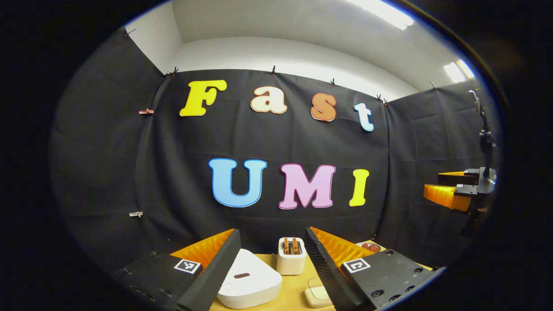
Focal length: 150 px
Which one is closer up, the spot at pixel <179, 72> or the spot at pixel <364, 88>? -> the spot at pixel <179, 72>
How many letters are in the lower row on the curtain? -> There are three letters in the lower row.
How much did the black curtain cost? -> Can't tell from the photo.
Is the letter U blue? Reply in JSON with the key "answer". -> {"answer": "yes"}
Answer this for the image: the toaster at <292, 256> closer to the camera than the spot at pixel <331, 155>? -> yes
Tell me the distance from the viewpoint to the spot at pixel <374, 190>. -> 0.957 m
